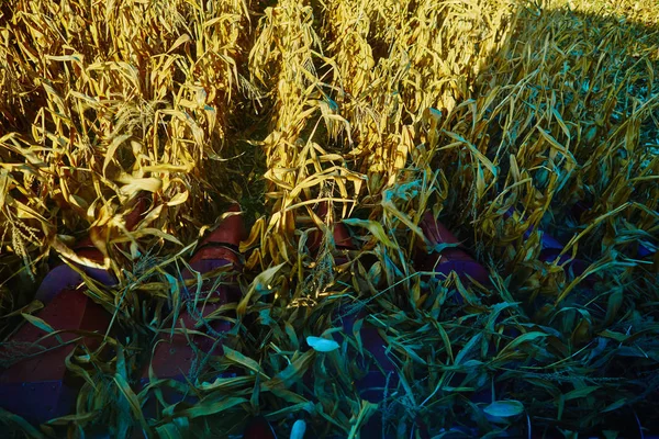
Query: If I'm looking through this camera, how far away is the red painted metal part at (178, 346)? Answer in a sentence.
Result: The range from the camera to the red painted metal part at (178, 346) is 2.10 meters.
